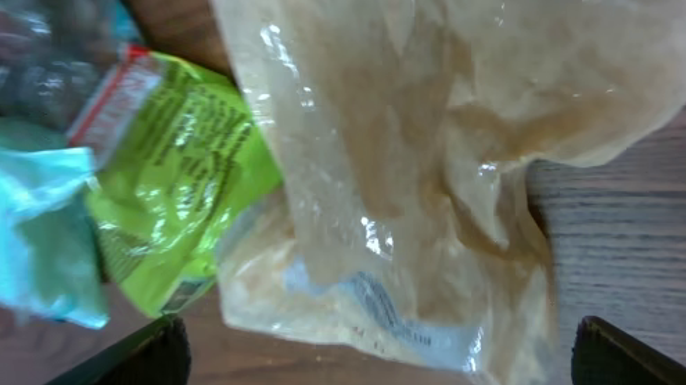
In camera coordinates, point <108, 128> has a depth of 16.4 cm.
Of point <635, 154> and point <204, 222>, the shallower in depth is point <635, 154>.
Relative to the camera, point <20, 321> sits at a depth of 34.4 cm.
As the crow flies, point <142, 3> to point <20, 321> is 27.5 cm.
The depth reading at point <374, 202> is 11.4 cm.
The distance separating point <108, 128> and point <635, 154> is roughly 18.0 cm.
